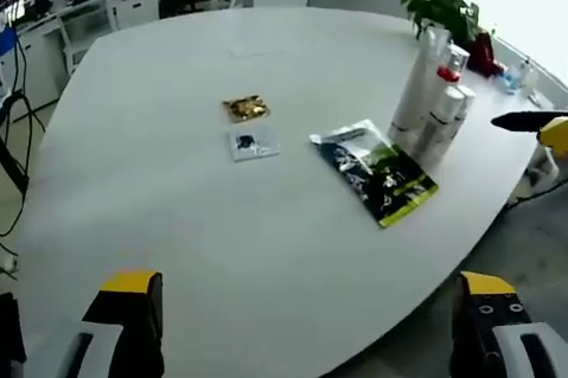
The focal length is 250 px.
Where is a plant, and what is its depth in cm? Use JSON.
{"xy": [444, 7], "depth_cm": 74.0}
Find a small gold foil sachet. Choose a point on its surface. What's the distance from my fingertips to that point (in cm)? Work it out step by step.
Where the fingertips would meet: pixel (298, 261), depth ~ 12.4 cm
Small gold foil sachet: pixel (248, 108), depth ~ 38.5 cm
Forward = object depth - fingertip depth = 38.5 - 12.4 = 26.1 cm
Right of the fingertips ~ -8.5 cm
Down from the fingertips ~ -14.0 cm
Distance = sqrt(forward**2 + right**2 + down**2) = sqrt(26.1**2 + (-8.5)**2 + (-14.0)**2) = 30.8 cm
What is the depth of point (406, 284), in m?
0.217
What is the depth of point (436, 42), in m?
0.255
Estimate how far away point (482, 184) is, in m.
0.337
